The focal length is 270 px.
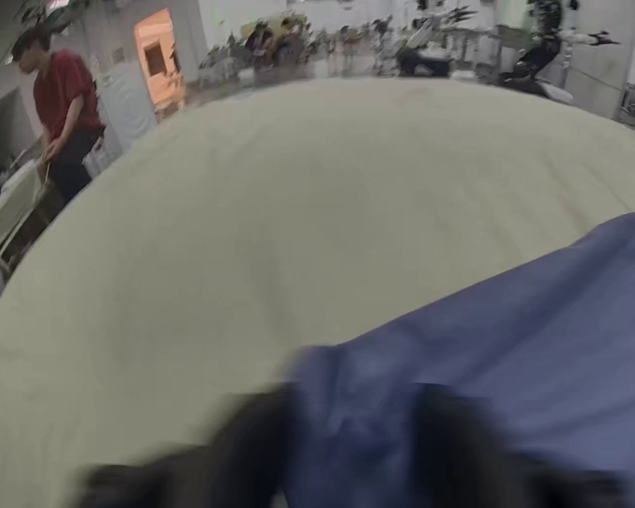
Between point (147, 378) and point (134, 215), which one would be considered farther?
point (134, 215)

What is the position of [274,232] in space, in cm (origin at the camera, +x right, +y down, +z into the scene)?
(-3.0, -1.6, 19.0)

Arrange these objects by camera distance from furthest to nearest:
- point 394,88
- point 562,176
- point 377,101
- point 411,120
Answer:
1. point 394,88
2. point 377,101
3. point 411,120
4. point 562,176

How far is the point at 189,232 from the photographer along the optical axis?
21.0 centimetres

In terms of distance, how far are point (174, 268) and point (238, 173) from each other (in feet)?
0.427

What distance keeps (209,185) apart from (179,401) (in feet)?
0.699

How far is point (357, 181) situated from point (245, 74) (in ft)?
19.196

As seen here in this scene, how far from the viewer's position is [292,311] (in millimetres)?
140

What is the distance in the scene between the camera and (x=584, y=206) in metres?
0.163

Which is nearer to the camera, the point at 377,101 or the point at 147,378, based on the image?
the point at 147,378

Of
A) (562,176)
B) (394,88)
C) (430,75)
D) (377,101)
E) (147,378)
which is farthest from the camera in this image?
(430,75)

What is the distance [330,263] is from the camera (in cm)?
16.0

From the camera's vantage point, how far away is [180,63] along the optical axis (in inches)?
196.41

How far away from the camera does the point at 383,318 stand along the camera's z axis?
128 mm

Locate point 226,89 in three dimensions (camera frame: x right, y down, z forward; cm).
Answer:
(-172.6, -297.6, 423.2)

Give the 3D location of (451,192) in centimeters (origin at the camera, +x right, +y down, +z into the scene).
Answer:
(10.5, -5.1, 19.5)

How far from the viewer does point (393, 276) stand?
145mm

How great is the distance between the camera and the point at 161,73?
5.254 metres

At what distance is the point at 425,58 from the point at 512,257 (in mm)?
3796

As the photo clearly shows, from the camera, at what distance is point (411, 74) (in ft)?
9.711

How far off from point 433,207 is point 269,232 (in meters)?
0.120

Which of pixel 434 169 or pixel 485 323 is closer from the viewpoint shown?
pixel 485 323

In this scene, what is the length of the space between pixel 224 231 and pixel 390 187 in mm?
135
